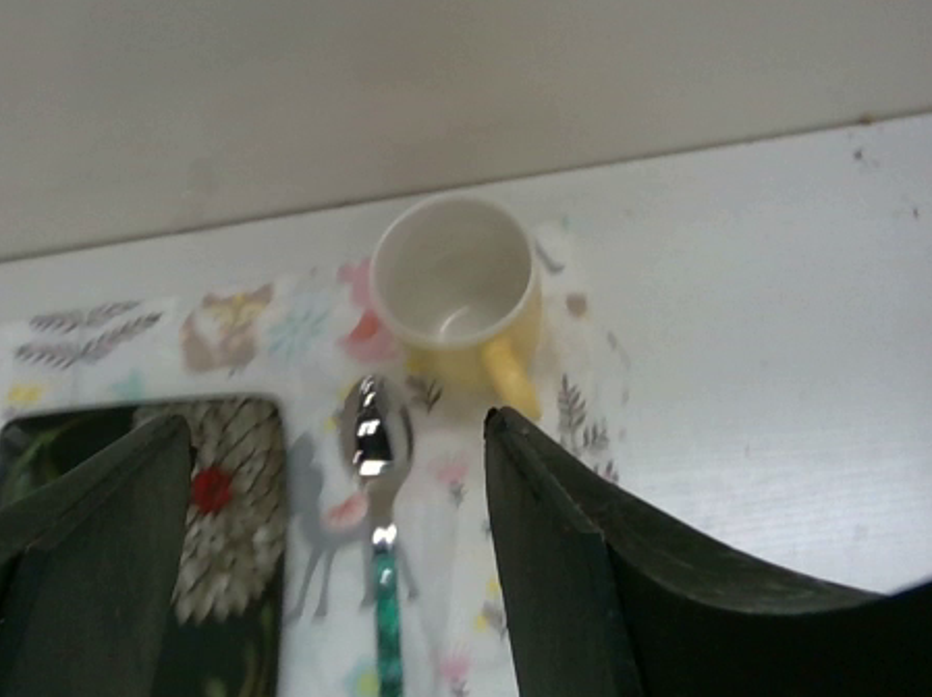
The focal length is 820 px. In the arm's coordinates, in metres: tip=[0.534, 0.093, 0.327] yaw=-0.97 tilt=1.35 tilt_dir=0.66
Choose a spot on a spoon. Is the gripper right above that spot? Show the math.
Spoon: pixel (376, 422)
Where the gripper would land: (511, 624)
Error right in the image ≈ -0.064 m
Error up in the image ≈ 0.107 m
Image right, in the arm's axes = (cos(yaw), sin(yaw)) = (cos(-0.97), sin(-0.97)) = (0.565, -0.825)
Image up, in the arm's axes = (-sin(yaw), cos(yaw)) = (0.825, 0.565)
Move = error right × image right + error up × image up = -0.064 × (0.565, -0.825) + 0.107 × (0.825, 0.565) = (0.052, 0.113) m
Goal = tip + move = (0.534, 0.093) + (0.052, 0.113) = (0.586, 0.206) m
Length of the move = √(0.052² + 0.113²) = 0.124 m
Lined up (within 0.02 m)? 0.124 ≥ 0.02, so no
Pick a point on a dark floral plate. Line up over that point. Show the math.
Dark floral plate: pixel (216, 681)
Where the gripper would land: (511, 624)
Error right in the image ≈ -0.152 m
Error up in the image ≈ -0.024 m
Image right, in the arm's axes = (cos(yaw), sin(yaw)) = (cos(-0.97), sin(-0.97)) = (0.565, -0.825)
Image up, in the arm's axes = (-sin(yaw), cos(yaw)) = (0.825, 0.565)
Move = error right × image right + error up × image up = -0.152 × (0.565, -0.825) + (-0.024) × (0.825, 0.565) = (-0.106, 0.112) m
Goal = tip + move = (0.534, 0.093) + (-0.106, 0.112) = (0.428, 0.205) m
Length of the move = √((-0.106)² + 0.112²) = 0.154 m
Lined up already (within 0.02 m)? 0.154 ≥ 0.02, so no
